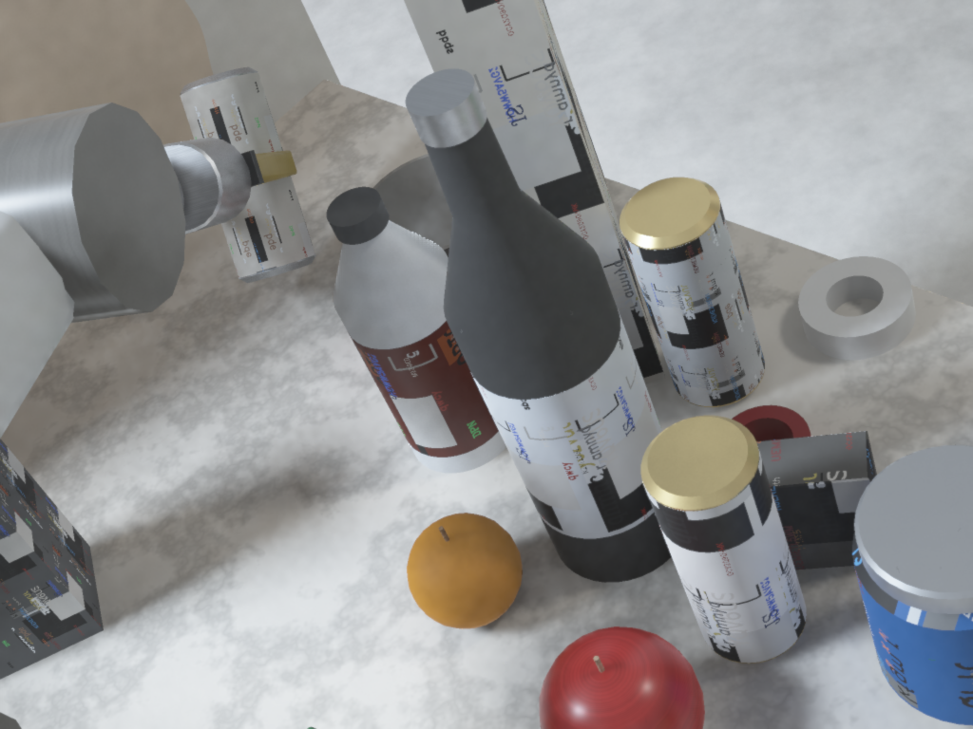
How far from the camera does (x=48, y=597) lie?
88.1 centimetres

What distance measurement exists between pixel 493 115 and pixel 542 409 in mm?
151

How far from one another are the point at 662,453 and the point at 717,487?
34 mm

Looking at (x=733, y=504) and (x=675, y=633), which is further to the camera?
(x=675, y=633)

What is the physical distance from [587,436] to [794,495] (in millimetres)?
104

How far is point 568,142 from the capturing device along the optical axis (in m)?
0.781

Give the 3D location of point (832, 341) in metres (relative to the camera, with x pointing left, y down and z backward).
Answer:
(-0.193, -0.013, -0.867)

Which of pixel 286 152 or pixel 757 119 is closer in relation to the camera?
pixel 286 152

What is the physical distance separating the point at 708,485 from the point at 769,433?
0.185 metres

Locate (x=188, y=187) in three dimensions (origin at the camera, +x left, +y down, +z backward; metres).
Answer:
(0.165, -0.098, -0.865)

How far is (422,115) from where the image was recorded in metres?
0.632

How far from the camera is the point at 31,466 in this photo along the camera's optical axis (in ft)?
3.382

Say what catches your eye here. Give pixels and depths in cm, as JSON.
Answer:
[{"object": "bottle", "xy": [543, 344], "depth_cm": 69.2}]

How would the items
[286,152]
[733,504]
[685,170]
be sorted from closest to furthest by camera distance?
[733,504] < [286,152] < [685,170]

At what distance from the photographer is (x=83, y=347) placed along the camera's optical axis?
3.608ft

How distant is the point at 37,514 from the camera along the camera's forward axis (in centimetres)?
89.1

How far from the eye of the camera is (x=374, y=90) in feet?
7.585

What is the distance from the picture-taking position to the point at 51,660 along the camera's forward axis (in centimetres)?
90.9
